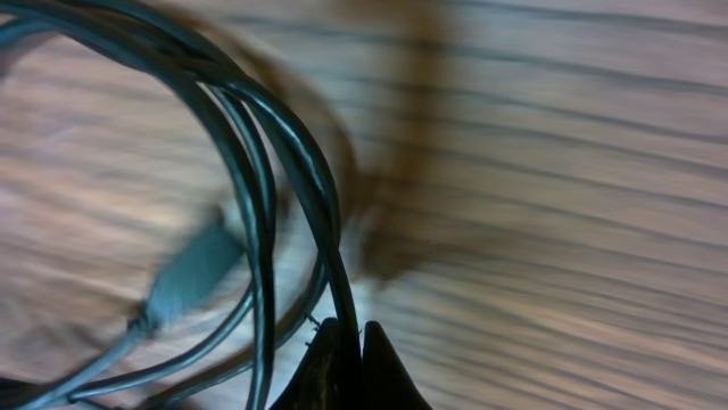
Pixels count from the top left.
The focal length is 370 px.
<question>Is distance camera to pixel (74,226) smaller than 6 cm?</question>
<answer>No</answer>
<question>Which is farther from the spot the photo was taken from, pixel (600,70) or pixel (622,331)?</question>
<answer>Pixel (622,331)</answer>
<question>Guess how far pixel (25,296) is from the lens. I need it in centimetres.</question>
<answer>12.4 cm</answer>
<question>Estimate how far from the lens pixel (82,142) is. I need it in centimetres.</question>
<answer>10.0 cm</answer>
